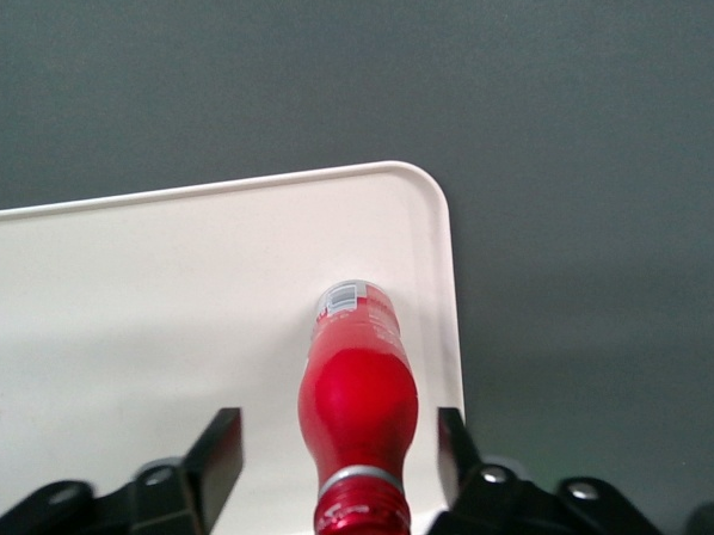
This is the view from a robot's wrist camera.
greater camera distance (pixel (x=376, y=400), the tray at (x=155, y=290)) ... The tray at (x=155, y=290)
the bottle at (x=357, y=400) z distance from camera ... 15.2 centimeters
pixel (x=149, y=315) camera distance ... 29.3 centimeters
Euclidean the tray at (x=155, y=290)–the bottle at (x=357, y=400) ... 18.9 centimeters
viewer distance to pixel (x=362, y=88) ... 26.8 centimeters
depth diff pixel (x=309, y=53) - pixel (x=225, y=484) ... 13.4 centimeters
